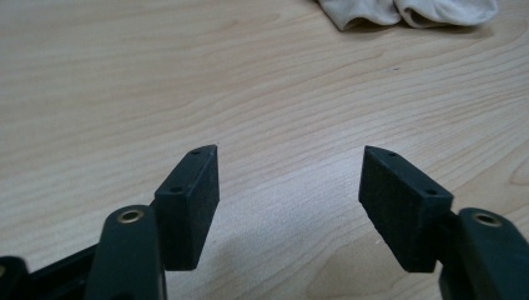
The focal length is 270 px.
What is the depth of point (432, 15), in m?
0.241
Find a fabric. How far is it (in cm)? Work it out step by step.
Location: (424, 14)
Edge pixels: (328, 15), (493, 15)
Size in pixels = 493 - 328 = 165 px
True size ≈ 15.3 cm
Depth = focal length × true size / size in pixels = 270 × 15.3 / 165 = 25.0 cm
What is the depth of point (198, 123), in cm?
16.6
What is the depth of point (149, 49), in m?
0.214
